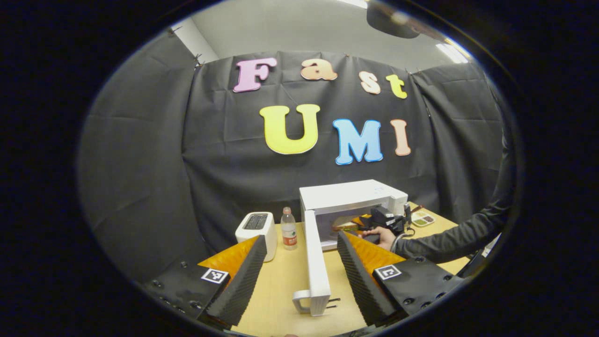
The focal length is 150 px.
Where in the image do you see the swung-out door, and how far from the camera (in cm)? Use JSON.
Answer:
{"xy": [314, 260], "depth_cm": 25.2}

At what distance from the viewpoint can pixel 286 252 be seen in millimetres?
595

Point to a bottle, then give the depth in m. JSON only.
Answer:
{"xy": [289, 229], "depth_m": 0.583}

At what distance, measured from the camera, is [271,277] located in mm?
426

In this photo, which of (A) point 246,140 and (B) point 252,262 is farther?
(A) point 246,140

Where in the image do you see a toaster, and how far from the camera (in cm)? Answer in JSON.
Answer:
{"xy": [257, 229], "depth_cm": 51.7}

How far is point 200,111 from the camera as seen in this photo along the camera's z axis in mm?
701

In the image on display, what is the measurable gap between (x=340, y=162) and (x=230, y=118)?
73.5cm

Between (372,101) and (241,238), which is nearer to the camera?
(241,238)

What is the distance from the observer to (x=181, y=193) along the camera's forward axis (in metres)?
0.63

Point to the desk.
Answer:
(281, 285)

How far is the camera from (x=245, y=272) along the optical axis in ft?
0.24

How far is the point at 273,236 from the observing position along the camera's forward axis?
0.59 m

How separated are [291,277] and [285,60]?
137.0 cm

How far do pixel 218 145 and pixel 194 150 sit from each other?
0.537 ft

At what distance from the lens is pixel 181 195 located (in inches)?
25.05

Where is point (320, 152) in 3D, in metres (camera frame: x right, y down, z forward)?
(0.126, -0.125, 0.866)

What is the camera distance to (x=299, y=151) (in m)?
0.84

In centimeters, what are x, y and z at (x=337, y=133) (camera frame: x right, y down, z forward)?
(23.5, -26.8, 86.9)

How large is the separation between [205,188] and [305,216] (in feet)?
2.14

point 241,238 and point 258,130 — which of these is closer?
point 241,238
